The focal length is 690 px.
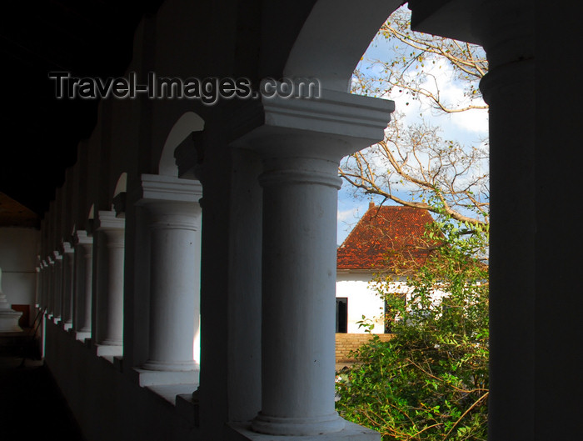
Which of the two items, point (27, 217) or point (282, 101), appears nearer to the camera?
point (282, 101)

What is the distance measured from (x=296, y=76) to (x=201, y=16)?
5.23 feet

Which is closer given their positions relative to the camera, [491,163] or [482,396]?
[491,163]

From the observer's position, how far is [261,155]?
10.5 feet

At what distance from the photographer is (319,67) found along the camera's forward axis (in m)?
2.88

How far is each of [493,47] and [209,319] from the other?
2.30m

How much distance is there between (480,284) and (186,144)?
4.41 m

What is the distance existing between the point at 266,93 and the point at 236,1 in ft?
2.71

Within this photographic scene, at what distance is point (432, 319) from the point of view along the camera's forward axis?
24.4 feet

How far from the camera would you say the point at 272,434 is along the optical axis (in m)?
2.93

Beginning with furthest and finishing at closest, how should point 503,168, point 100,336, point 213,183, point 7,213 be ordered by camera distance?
point 7,213, point 100,336, point 213,183, point 503,168

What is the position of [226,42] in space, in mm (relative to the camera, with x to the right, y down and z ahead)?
(-339, -936, 3609)

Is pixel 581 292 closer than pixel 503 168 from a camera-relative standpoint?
Yes

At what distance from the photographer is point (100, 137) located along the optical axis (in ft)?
27.5

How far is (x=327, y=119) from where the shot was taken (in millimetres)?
2951

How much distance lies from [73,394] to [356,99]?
839 centimetres

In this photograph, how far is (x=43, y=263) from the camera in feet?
66.2

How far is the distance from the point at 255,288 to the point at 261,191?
48 cm

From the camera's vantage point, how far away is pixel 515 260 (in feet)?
5.57

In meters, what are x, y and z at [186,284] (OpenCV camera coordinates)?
(-0.82, 0.50, 5.36)

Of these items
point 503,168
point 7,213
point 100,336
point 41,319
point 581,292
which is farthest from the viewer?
point 7,213

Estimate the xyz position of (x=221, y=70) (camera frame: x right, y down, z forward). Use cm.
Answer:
(-38, -81, 372)

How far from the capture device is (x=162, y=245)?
5.32 m
